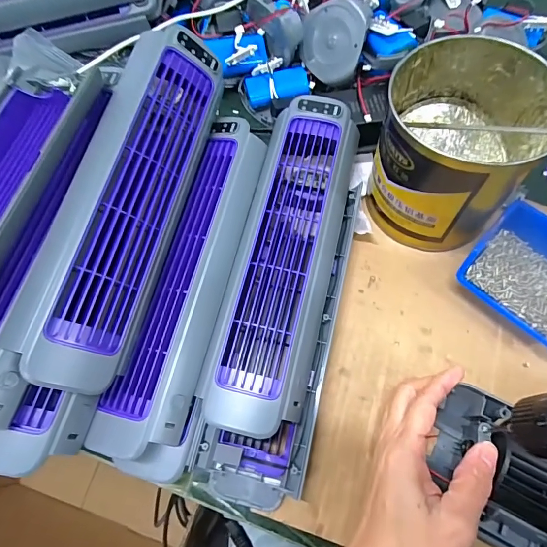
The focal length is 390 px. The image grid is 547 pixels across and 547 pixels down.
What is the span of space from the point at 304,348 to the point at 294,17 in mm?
323

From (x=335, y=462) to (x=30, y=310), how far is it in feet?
0.815

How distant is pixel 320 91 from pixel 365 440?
36.0 centimetres

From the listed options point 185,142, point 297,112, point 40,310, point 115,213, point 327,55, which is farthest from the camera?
point 327,55

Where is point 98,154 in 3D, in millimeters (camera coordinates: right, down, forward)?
(-133, -91, 298)

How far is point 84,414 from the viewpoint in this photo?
28.7cm

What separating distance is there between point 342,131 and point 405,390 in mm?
232

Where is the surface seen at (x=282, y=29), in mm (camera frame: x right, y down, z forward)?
(10, -245, 387)

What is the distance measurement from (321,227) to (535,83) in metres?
0.192

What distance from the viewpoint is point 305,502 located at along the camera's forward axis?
30.0cm

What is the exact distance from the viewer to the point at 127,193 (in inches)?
11.55

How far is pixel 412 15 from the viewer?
39.8 centimetres

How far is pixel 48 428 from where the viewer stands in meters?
0.269

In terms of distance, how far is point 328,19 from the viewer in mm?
390

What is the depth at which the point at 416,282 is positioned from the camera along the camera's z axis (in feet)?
1.148

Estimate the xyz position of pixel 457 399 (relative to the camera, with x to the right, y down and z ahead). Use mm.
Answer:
(144, 99, 302)

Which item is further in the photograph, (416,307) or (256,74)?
(256,74)

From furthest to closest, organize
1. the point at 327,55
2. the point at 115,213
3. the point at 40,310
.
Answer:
the point at 327,55 > the point at 115,213 > the point at 40,310

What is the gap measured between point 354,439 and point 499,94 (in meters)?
0.310

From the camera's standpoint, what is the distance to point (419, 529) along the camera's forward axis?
226 mm

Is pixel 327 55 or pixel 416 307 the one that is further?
pixel 327 55

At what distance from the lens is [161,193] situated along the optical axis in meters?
0.311

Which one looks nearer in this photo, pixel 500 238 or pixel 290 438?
pixel 290 438
